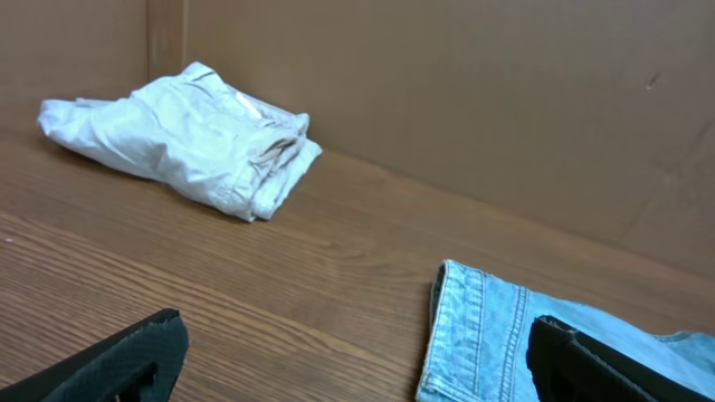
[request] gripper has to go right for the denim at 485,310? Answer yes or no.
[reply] Yes
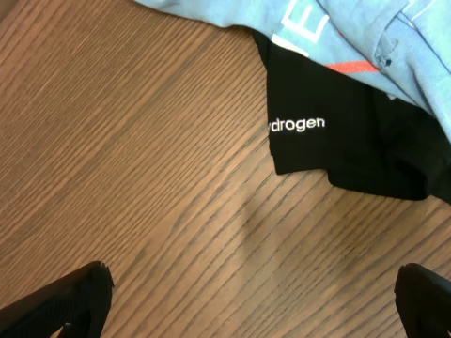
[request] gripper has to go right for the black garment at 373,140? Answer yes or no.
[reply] Yes
